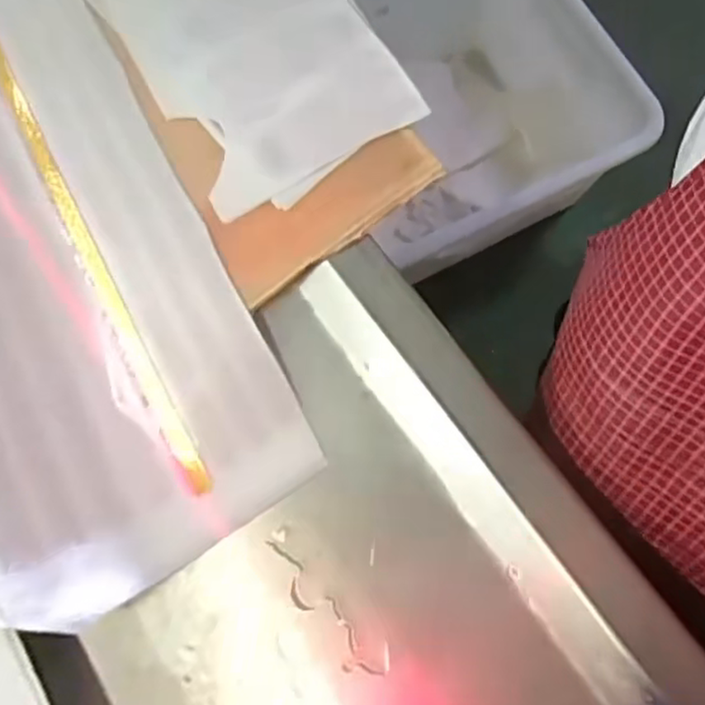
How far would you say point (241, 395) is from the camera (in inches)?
13.01

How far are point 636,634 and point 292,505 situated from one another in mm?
153

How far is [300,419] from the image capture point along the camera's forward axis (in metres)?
0.324

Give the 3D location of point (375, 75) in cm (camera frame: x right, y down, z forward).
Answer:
(1.2, -15.0, 33.0)

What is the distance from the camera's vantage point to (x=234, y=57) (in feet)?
1.127

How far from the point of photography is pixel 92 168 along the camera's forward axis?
0.351 metres

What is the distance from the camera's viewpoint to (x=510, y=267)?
992 millimetres

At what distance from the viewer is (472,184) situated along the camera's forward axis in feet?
3.202

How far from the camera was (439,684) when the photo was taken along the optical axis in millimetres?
304

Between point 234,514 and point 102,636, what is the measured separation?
0.063 metres

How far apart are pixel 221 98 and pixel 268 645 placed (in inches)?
9.86

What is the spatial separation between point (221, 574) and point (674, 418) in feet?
0.652

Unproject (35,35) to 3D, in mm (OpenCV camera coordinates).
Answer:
(-174, -179, 359)

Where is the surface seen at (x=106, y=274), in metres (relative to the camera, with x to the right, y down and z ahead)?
(-0.117, -0.044, 0.342)

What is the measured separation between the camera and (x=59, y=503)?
30.8cm

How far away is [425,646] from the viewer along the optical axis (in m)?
0.308
